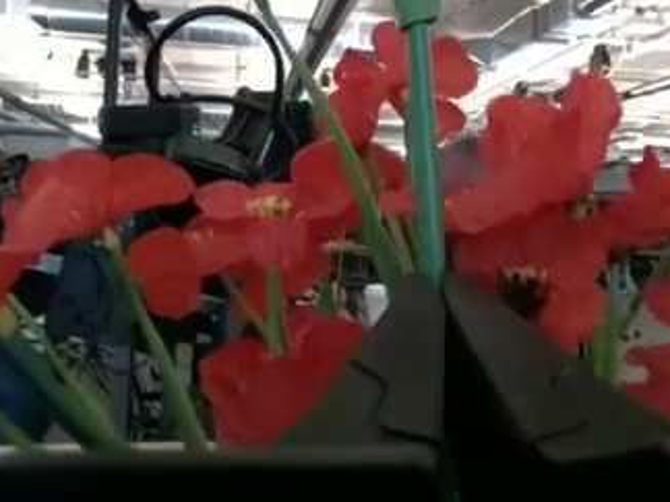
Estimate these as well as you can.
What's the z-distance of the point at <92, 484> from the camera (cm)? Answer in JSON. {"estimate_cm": 4}
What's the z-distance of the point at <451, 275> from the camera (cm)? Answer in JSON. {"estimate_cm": 10}
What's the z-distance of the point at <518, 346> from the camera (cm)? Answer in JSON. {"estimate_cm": 8}
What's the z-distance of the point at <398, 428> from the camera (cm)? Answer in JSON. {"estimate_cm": 6}
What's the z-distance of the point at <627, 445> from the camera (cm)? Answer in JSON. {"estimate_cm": 6}
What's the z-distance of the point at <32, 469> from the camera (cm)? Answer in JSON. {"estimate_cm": 4}
